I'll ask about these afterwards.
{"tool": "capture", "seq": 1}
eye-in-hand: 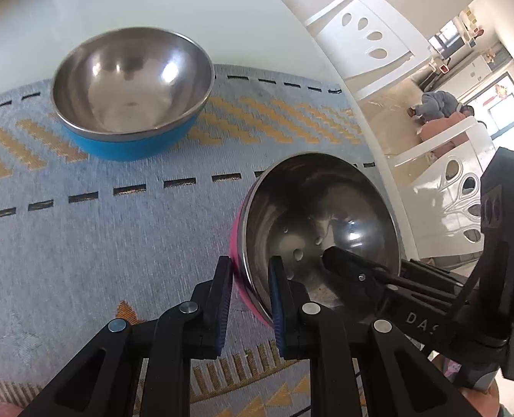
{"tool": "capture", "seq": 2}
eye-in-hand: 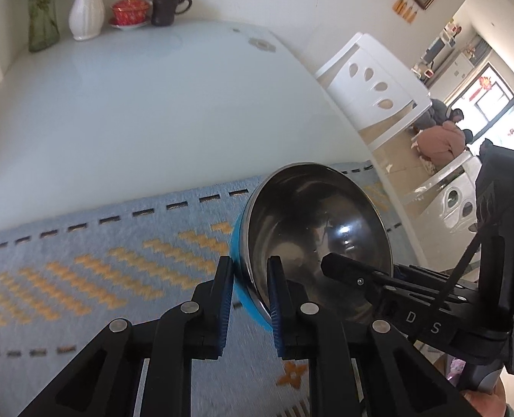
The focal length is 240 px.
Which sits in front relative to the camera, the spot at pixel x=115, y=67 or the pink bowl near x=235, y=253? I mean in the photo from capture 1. the pink bowl near x=235, y=253
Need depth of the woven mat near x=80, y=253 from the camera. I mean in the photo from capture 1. Maybe 0.132 m.
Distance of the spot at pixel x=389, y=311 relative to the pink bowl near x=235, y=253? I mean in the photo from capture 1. Roughly 0.088 m in a straight line.
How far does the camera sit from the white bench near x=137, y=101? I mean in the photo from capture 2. 0.309 m.
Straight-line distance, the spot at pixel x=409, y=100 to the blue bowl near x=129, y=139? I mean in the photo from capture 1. Around 3.952 m, point to point.
